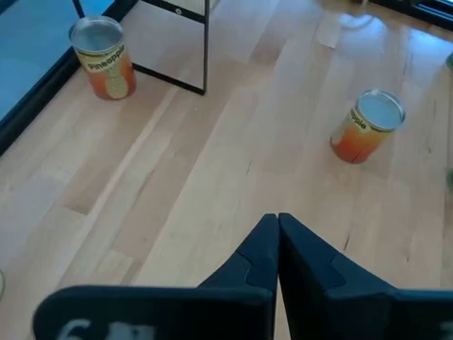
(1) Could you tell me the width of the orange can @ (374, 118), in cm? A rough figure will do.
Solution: Roughly 6 cm.
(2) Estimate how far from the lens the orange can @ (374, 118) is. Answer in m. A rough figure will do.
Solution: Roughly 0.40 m.
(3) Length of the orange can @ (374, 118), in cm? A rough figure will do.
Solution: Roughly 11 cm.
